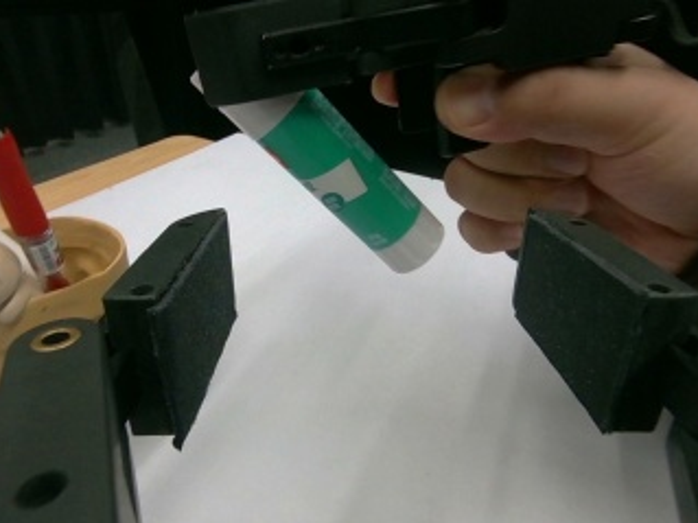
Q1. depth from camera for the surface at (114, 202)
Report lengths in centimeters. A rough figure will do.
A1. 42 centimeters

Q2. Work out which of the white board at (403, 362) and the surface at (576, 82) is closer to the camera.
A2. The surface at (576, 82)

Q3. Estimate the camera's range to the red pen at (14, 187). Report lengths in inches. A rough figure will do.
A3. 6 inches

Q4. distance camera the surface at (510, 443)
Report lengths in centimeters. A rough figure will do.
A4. 23 centimeters

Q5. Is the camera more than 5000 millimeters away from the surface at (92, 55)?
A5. No

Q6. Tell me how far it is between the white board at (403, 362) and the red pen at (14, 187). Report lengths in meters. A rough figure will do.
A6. 0.20 meters

